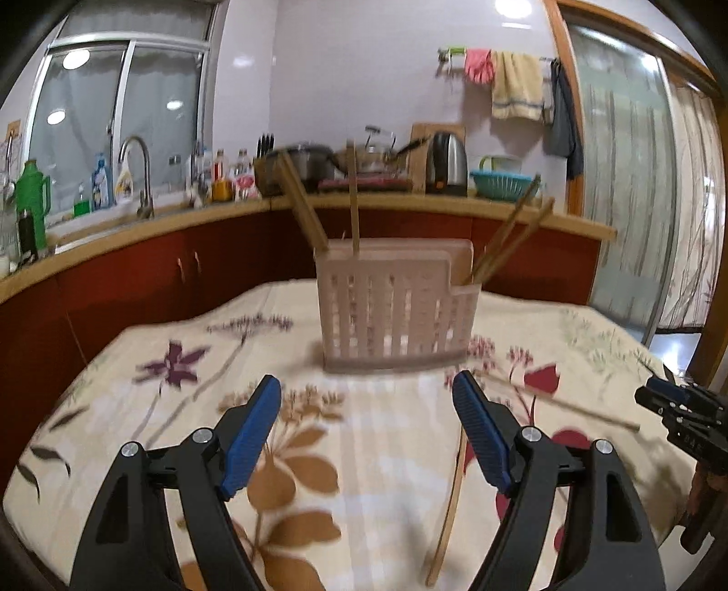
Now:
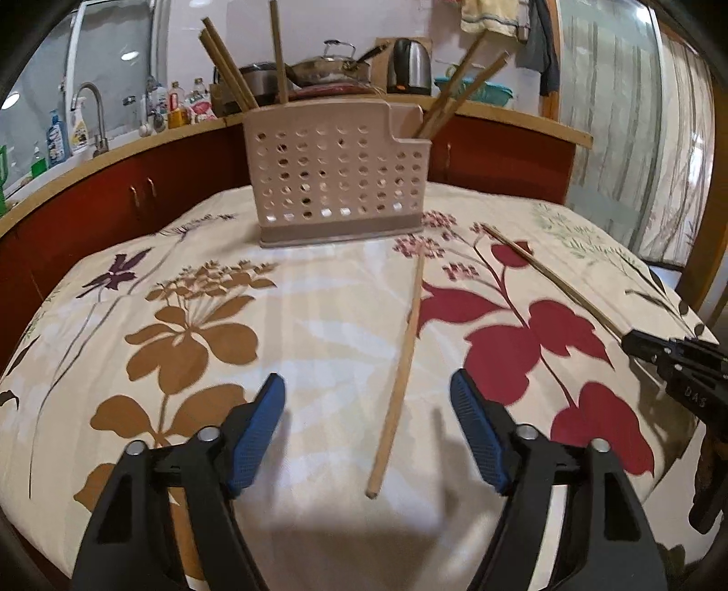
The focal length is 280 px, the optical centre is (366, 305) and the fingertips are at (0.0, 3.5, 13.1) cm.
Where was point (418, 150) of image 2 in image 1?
[470, 296]
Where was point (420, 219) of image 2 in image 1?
[465, 351]
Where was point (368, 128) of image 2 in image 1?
[430, 278]
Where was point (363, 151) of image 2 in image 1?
[423, 298]
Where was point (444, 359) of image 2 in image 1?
[483, 492]
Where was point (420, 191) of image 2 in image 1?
[468, 331]
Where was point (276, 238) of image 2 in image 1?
[340, 367]
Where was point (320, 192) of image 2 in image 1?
[383, 334]
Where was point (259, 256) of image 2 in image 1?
[324, 383]
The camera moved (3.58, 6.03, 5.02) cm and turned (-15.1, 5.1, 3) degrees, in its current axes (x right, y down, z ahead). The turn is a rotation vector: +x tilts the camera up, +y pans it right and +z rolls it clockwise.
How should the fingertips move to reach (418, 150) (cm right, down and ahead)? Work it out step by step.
Same point in image 1: (470, 296)
Lens distortion: too large to triangulate
Depth ≈ 24.4 cm
Right of the camera ≈ 5.2 cm
Down from the camera ≈ -15.5 cm
Offset = (right, down, depth) − fingertips = (5.2, -15.5, 24.4) − (0.0, 3.5, 13.1) = (5.2, -19.0, 11.3) cm
Is that point where the fingertips would close? no
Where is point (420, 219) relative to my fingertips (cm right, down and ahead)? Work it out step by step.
Same point in image 1: (465, 351)
Lens distortion: too large to triangulate
Depth ≈ 29.8 cm
Right of the camera ≈ 6.1 cm
Down from the camera ≈ -9.7 cm
Offset = (right, down, depth) − fingertips = (6.1, -9.7, 29.8) − (0.0, 3.5, 13.1) = (6.1, -13.2, 16.7) cm
Is that point where the fingertips would close? no
